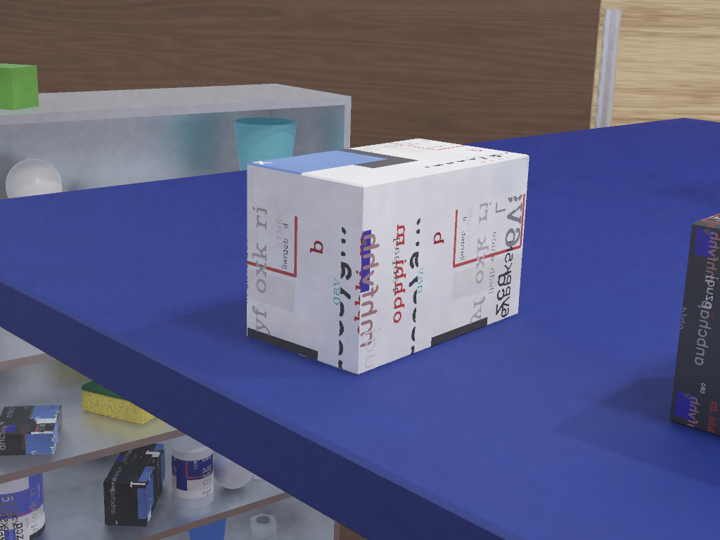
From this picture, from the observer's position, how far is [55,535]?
4.472ft

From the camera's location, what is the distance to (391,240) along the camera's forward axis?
1.421 feet

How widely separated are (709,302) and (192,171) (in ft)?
3.880

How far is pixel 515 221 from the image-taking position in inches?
19.80

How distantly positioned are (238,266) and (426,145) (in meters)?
0.138

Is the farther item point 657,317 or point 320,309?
point 657,317

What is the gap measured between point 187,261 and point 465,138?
233.4cm

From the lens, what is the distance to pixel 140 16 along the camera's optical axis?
2898 millimetres

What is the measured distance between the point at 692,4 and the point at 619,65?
5.81 inches

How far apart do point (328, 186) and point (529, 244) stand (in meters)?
0.267

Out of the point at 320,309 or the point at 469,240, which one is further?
the point at 469,240

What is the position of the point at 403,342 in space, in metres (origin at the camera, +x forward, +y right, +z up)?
(0.454, 0.019, -0.031)

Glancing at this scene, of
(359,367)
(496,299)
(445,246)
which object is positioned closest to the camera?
(359,367)

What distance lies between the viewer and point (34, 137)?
1.341 metres

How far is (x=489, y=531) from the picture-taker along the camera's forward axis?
0.318 metres

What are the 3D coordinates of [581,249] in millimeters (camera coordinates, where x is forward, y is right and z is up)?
(656, 138, 13)

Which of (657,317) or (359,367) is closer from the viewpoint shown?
(359,367)

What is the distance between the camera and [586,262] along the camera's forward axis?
0.624 meters

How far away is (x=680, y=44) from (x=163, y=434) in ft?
3.456

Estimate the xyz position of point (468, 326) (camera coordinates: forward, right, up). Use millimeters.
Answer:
(490, 51, -26)

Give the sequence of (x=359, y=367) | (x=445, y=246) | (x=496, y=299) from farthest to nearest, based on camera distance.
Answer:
(x=496, y=299), (x=445, y=246), (x=359, y=367)

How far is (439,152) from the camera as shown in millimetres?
497

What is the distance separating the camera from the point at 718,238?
371 mm
